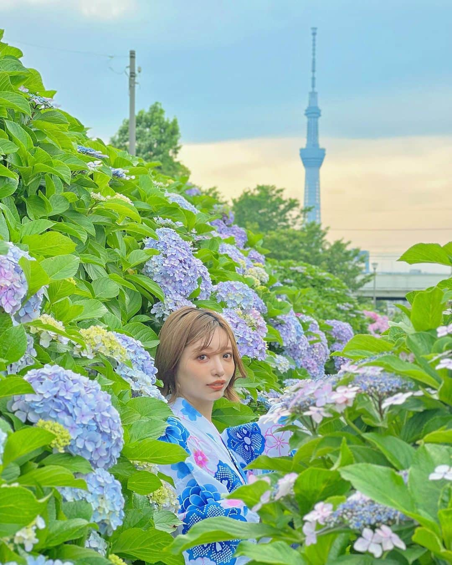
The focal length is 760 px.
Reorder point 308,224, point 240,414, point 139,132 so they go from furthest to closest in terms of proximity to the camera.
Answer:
point 308,224, point 139,132, point 240,414

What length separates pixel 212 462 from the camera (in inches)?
111

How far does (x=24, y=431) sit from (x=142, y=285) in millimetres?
1936

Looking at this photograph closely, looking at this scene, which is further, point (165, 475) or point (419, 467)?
point (165, 475)

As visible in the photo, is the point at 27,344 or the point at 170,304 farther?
the point at 170,304

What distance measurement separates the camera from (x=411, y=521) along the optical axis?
1311 mm

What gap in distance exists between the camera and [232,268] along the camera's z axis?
4.62 metres

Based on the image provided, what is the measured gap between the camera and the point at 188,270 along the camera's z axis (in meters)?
3.65

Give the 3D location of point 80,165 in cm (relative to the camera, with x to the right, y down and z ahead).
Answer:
(-66, -53, 344)

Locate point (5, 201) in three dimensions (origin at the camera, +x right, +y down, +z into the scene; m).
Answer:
(-0.87, -0.32, 3.02)

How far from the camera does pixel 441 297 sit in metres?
1.63

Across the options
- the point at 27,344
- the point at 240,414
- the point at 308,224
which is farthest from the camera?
the point at 308,224

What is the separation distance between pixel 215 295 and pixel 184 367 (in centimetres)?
114

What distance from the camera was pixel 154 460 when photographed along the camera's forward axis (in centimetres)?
213

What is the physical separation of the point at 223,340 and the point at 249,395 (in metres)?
0.87

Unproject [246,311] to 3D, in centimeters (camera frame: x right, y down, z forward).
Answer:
(11, 16, 413)

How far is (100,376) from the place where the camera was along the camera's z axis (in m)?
2.24

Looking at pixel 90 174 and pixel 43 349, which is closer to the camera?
pixel 43 349

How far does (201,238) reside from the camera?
448 cm

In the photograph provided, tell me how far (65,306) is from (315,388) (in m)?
1.09

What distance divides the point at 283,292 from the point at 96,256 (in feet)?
7.71

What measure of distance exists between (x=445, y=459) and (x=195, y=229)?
327cm

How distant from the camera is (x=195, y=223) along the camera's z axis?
448 centimetres
